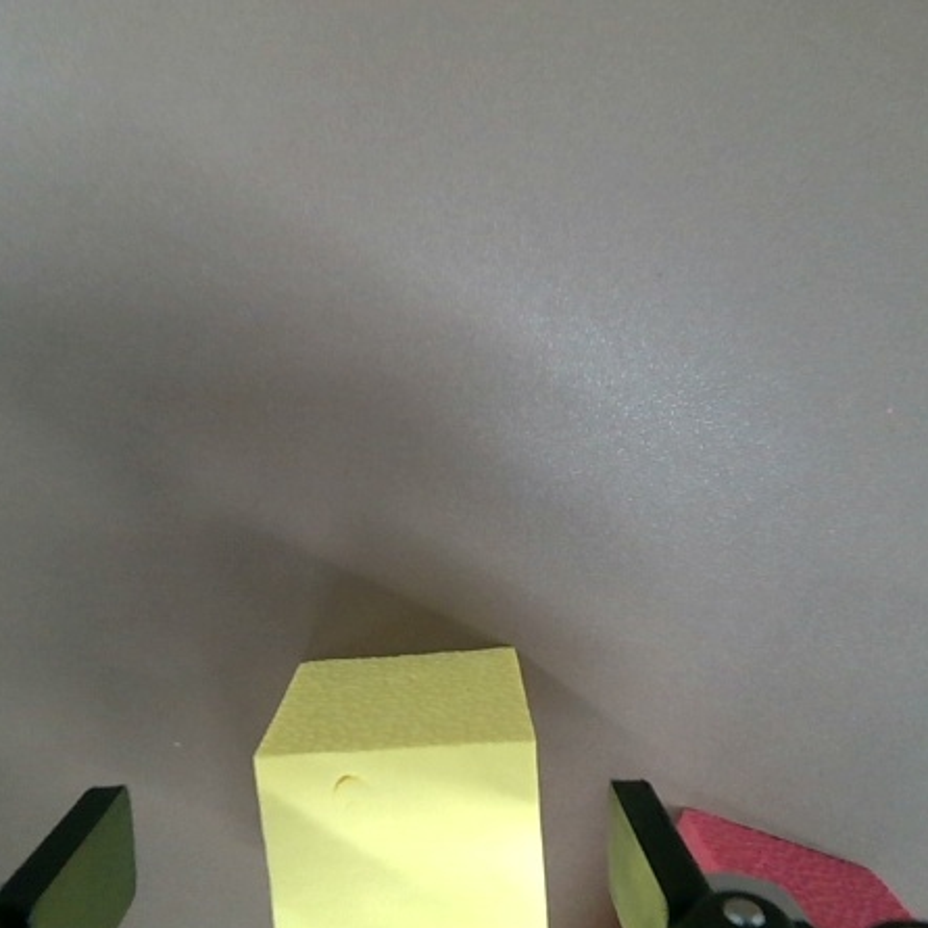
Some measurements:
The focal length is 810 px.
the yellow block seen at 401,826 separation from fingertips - 9 millimetres
